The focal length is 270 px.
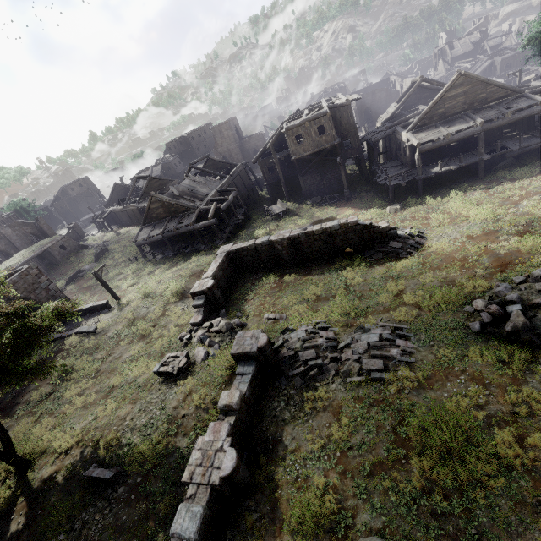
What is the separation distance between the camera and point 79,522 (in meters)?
9.23

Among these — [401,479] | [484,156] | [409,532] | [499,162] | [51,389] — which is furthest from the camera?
[499,162]

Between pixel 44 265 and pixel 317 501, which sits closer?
pixel 317 501

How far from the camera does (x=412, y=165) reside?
24.8 metres

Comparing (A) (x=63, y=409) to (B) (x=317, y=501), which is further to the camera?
(A) (x=63, y=409)

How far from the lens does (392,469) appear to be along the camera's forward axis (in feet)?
24.2

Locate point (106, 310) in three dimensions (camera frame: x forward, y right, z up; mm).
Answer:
(22391, -13539, -3324)

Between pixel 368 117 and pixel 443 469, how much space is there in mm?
74589

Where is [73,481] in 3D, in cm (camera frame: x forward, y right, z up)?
(1048, -762, -817)

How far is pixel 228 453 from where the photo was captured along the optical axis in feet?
26.9

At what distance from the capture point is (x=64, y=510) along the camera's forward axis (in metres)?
9.43

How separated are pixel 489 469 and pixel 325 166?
2998cm

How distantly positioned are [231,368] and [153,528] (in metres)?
6.07

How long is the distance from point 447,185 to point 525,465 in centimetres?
2407

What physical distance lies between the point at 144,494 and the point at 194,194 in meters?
28.5

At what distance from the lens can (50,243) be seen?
1449 inches

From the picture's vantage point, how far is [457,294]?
12078mm

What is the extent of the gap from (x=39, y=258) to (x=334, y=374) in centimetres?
5012

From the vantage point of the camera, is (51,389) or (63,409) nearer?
(63,409)

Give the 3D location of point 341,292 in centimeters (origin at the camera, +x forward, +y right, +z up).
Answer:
(1574, 411, -125)

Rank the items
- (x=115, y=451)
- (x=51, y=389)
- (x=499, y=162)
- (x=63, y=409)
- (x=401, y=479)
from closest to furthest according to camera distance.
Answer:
1. (x=401, y=479)
2. (x=115, y=451)
3. (x=63, y=409)
4. (x=51, y=389)
5. (x=499, y=162)

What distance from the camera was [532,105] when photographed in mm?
20266

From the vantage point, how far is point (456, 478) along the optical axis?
21.6 ft
